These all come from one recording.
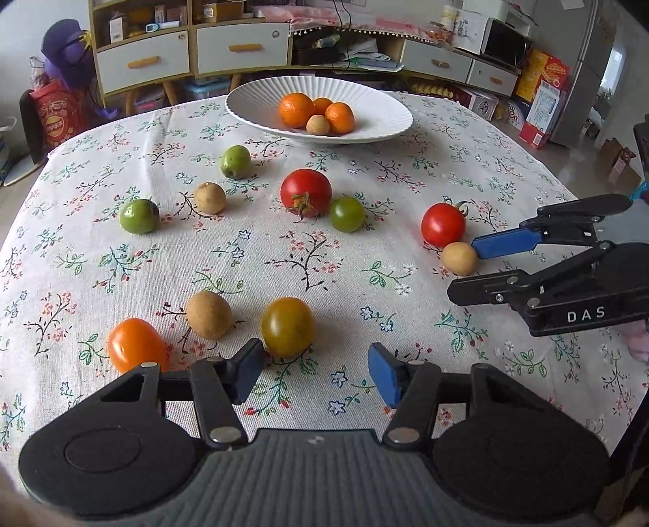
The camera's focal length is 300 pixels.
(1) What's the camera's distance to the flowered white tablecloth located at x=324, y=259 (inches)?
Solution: 8.2 inches
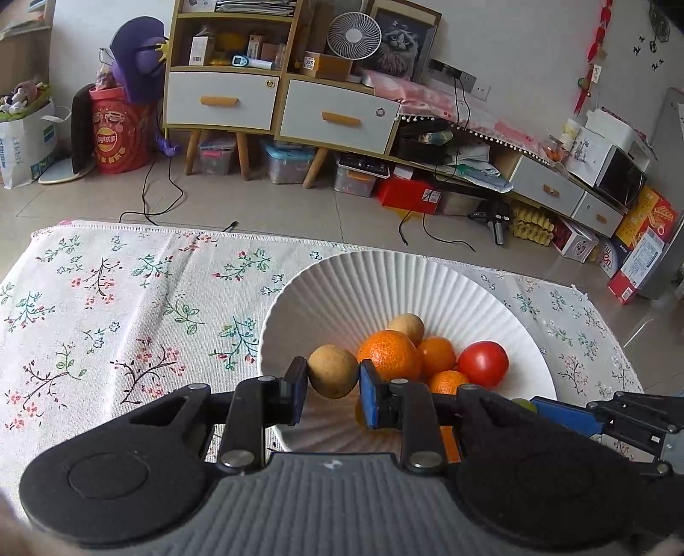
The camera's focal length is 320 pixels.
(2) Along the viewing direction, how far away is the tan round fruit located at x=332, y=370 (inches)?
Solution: 5.4 inches
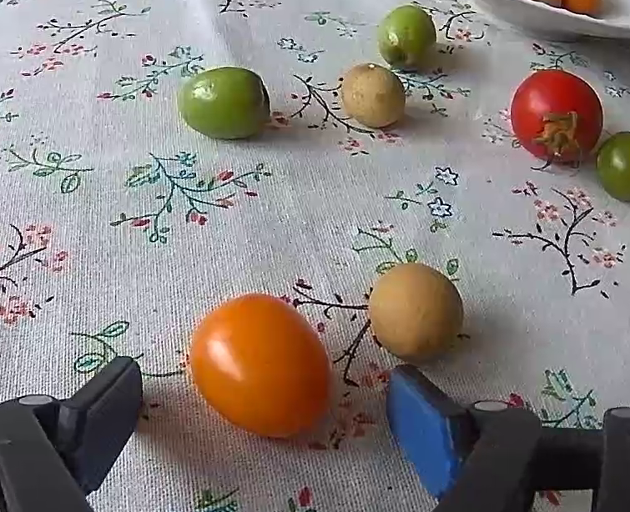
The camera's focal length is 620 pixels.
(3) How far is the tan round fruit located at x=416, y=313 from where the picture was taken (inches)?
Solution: 6.3 inches
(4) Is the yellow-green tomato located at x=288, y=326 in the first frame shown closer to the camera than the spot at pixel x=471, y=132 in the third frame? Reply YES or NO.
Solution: YES
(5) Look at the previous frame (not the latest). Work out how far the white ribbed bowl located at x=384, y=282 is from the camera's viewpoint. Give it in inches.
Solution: 9.6 inches
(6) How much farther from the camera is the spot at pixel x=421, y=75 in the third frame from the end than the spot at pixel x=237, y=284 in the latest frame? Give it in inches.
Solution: 39.2 inches
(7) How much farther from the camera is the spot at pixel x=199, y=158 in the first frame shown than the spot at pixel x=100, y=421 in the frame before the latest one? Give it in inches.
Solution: 5.1 inches
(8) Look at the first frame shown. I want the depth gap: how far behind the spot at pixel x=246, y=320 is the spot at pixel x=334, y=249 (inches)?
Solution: 1.6 inches
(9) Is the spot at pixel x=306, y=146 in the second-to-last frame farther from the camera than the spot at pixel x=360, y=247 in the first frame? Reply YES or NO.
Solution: YES
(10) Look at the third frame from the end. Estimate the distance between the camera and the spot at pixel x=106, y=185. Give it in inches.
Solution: 9.6 inches
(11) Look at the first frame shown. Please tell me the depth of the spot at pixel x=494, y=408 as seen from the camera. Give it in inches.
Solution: 2.5 inches
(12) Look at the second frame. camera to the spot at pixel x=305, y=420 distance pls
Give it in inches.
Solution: 5.8 inches
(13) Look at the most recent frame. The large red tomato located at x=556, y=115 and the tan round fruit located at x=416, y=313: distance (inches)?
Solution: 4.3 inches
